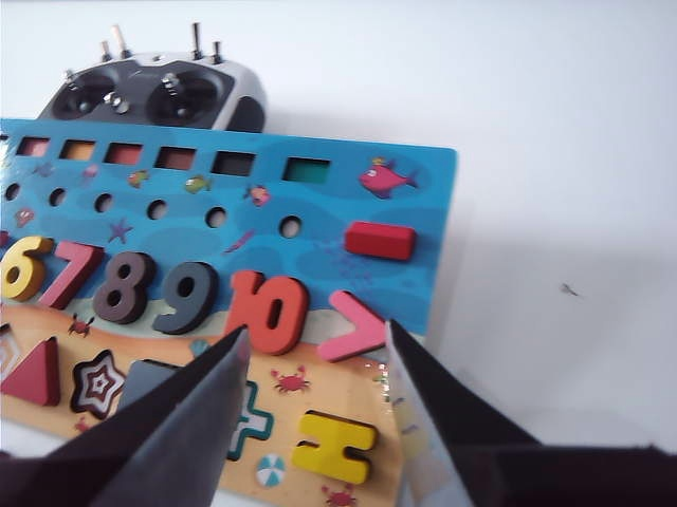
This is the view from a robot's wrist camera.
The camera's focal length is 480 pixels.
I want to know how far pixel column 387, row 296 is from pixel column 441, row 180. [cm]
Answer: I get 6.4 cm.
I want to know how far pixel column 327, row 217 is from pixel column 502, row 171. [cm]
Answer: I get 13.3 cm.
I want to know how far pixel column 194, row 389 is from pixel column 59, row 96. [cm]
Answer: I get 35.5 cm.
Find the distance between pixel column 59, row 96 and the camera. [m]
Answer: Close to 0.366 m.
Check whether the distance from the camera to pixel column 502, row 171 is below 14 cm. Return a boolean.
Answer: false
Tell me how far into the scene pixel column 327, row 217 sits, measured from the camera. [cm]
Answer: The depth is 24.6 cm.
